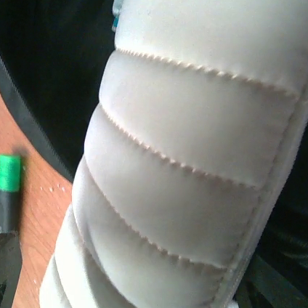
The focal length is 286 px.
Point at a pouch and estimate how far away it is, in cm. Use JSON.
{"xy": [201, 134], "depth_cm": 6.7}
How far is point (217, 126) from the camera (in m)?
0.065
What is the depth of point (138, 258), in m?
0.077
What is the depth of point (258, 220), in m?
0.070
